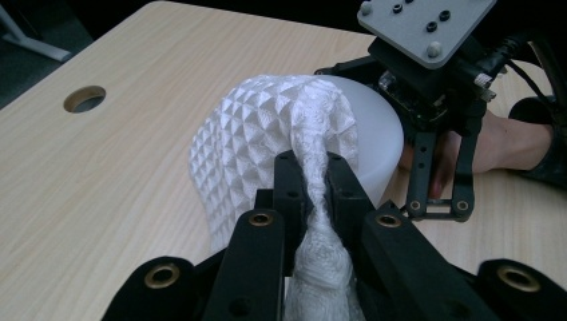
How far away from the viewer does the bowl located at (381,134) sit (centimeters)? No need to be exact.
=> 14
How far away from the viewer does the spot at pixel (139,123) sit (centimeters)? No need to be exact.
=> 33
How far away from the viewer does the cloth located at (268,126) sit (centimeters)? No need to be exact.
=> 12
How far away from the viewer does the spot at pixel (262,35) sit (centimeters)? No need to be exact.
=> 43
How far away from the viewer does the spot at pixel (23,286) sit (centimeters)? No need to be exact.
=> 22
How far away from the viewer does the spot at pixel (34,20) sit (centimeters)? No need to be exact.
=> 185
